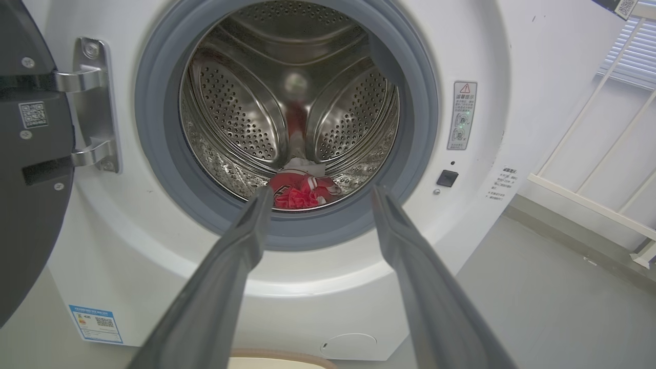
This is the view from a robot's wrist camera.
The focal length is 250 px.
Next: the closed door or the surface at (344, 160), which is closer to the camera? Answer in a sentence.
This photo doesn't show any closed door.
The clothes — depth? Round it. Tell me briefly.
Maybe 50 cm.
Is the separation between the surface at (101, 228) and the camera under 10 cm? Answer yes or no.
no
Tell me the depth offset from the surface at (159, 286) to the white railing at (593, 208). Round it. Tell me briefly.
Close to 105 cm.
